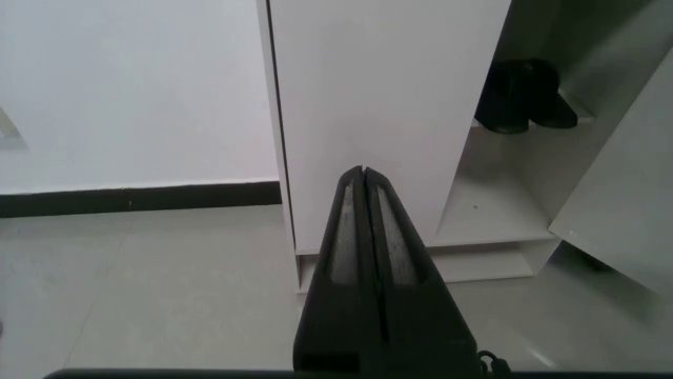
Give me the direct distance from pixel (213, 115) to pixel (276, 324). Use meters. A rough figure will do. Tell me briefly.

Straight line: 0.45 m.

How far away does pixel (213, 115) sit from the point where this was shot in meters? A rough figure will do. Tell me briefly.

Roughly 0.72 m.

Camera-to-pixel (640, 357) range in meters? A rough figure will do. Tell me briefly.

About 0.65 m.

depth of pixel (555, 117)
Use meters. A rough figure will do. Tell me briefly.

Depth: 0.54 m.

Depth of pixel (301, 185) from the viewer in meters? A rough figure will do. Tell me briefly.

It's about 0.48 m away.

i need the depth for pixel (268, 233)
Use meters. A rough figure will do. Tell me briefly.

Around 0.83 m.

depth of pixel (117, 296)
Use meters. A rough figure will do. Tell me briefly.

0.72 m from the camera.

What distance is pixel (276, 324) from the camera at in meters? A rough figure will do. Tell me briefly.

It's 0.68 m away.

